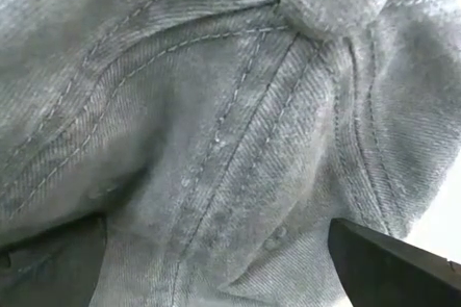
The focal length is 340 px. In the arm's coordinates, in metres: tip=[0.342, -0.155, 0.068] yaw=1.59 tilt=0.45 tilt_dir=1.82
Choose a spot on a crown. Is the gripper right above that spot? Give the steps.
Crown: pixel (202, 192)
Spot straight below the gripper: (214, 231)
Offset right in the image ≈ -0.008 m
Offset up in the image ≈ 0.016 m
Image right, in the arm's axes = (cos(yaw), sin(yaw)) = (cos(1.59), sin(1.59)) = (-0.019, 1.000)
Image up, in the arm's axes = (-sin(yaw), cos(yaw)) = (-1.000, -0.019)
Move = offset right × image right + offset up × image up = -0.008 × (-0.019, 1.000) + 0.016 × (-1.000, -0.019) = (-0.016, -0.008) m
Target = tip + move = (0.342, -0.155) + (-0.016, -0.008) = (0.326, -0.163) m
Distance to move = √((-0.016)² + (-0.008)²) = 0.018 m
Lined up (within 0.02 m)? 0.018 < 0.02, so yes
